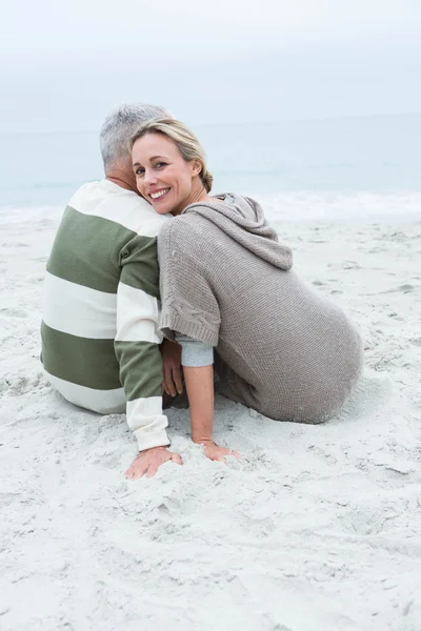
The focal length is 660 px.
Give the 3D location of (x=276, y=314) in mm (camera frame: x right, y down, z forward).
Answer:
(236, -2, 2377)

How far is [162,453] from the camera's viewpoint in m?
2.24

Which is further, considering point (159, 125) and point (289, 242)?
point (289, 242)

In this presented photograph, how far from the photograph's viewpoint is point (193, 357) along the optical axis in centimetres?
233

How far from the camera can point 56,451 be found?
2.44m

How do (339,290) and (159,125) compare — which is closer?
(159,125)

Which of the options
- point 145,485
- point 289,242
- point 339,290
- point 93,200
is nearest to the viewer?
point 145,485

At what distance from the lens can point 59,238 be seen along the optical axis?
261 cm

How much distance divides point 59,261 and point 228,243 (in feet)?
2.28

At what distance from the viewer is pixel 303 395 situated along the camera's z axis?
2.49m

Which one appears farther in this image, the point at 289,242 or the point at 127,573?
the point at 289,242

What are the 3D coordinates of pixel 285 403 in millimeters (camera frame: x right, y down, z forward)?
(284, 332, 2504)

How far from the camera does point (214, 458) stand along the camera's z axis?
2.25 metres

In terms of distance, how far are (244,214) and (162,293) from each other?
0.45 metres

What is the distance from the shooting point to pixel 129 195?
2518mm

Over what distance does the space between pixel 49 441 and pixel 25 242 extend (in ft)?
16.5

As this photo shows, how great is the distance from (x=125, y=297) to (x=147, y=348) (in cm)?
20

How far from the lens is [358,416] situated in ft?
8.68

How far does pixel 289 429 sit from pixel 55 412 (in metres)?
0.97

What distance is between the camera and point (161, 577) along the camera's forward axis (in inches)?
67.6

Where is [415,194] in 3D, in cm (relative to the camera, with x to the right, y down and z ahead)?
(430, -256, 1394)

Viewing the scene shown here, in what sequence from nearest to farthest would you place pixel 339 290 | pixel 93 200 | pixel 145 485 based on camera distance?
pixel 145 485, pixel 93 200, pixel 339 290

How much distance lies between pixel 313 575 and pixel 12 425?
4.84 feet
